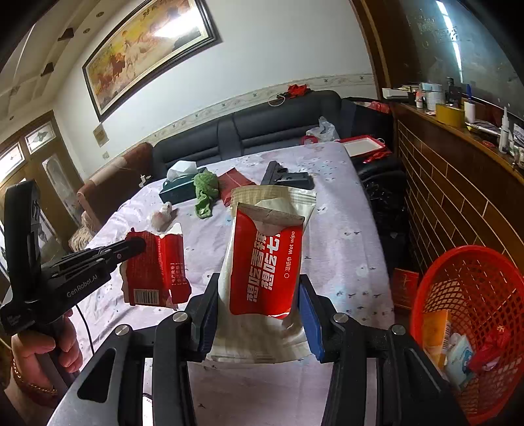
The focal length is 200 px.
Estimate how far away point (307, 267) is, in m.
0.257
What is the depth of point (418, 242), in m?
0.669
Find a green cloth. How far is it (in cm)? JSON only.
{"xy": [206, 181], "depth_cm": 46.3}
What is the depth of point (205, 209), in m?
0.450
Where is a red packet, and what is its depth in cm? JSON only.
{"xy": [266, 262], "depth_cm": 10.1}
